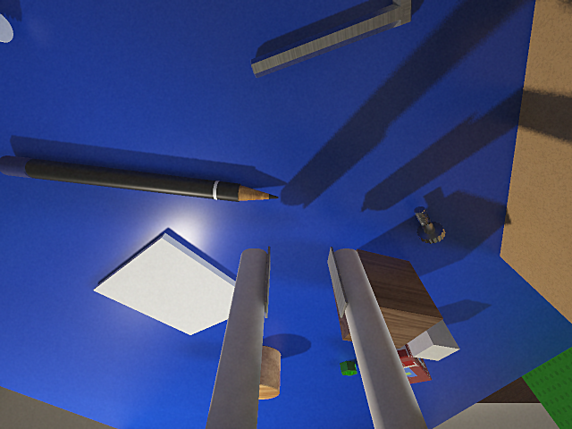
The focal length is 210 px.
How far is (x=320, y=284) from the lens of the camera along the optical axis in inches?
5.83

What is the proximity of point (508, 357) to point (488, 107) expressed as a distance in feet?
0.911

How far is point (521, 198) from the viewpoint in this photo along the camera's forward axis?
95mm

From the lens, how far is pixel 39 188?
0.343ft

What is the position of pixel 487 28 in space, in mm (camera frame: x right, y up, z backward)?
(64, 59, -67)

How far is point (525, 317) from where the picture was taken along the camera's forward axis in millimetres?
171

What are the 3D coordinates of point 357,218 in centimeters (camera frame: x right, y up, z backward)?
(3.9, -0.2, -11.3)

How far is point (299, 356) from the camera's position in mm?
223

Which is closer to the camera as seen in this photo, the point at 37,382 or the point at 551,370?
the point at 37,382

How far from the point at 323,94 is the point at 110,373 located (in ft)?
1.258

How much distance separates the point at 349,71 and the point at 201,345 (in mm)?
251

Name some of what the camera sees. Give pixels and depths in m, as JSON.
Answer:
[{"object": "pen", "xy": [128, 180], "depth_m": 0.092}, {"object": "nut", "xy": [348, 366], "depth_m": 0.224}, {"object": "cube", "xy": [397, 298], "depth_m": 0.105}, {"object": "tile", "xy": [172, 287], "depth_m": 0.145}, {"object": "block", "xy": [433, 343], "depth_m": 0.151}, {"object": "bolt", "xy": [428, 230], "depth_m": 0.106}]

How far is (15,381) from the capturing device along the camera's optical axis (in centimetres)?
28.6

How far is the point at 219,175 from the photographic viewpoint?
0.099 m

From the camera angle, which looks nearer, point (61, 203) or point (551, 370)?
point (61, 203)

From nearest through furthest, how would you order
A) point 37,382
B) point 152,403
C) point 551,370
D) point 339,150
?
1. point 339,150
2. point 37,382
3. point 152,403
4. point 551,370

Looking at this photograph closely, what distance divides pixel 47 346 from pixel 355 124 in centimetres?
34.9

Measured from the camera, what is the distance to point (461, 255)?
0.128 m
